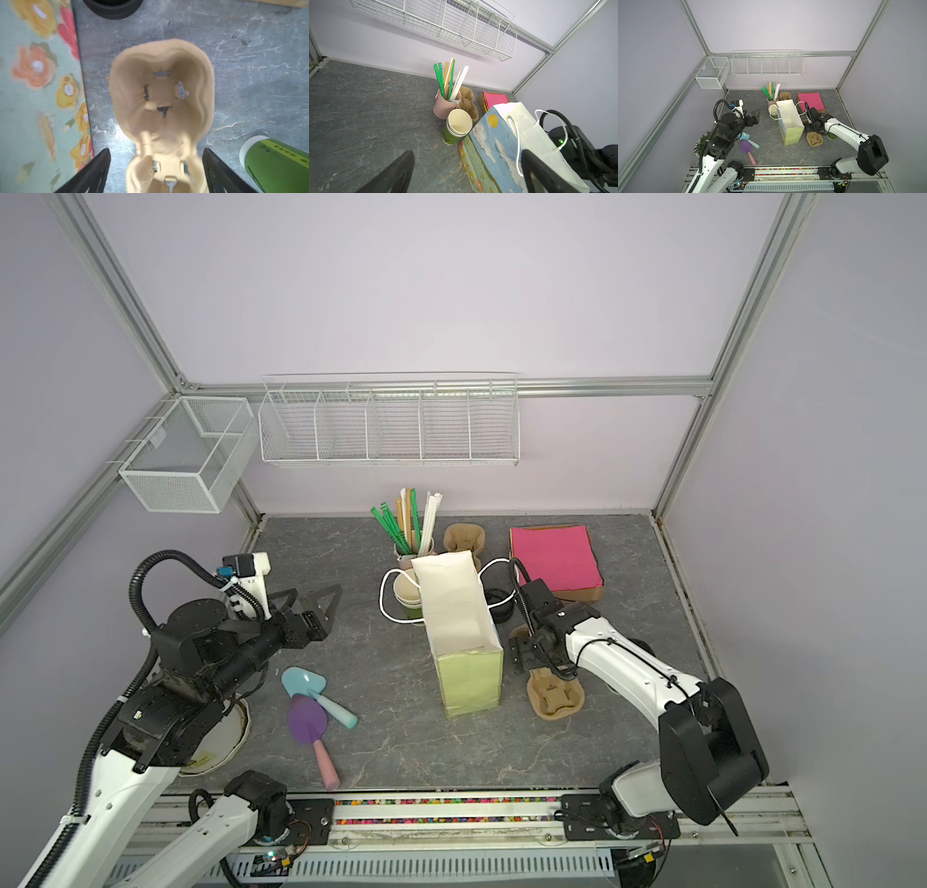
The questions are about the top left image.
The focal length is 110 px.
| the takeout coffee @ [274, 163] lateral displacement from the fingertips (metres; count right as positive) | +0.14 |
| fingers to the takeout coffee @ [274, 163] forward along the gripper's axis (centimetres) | 2 |
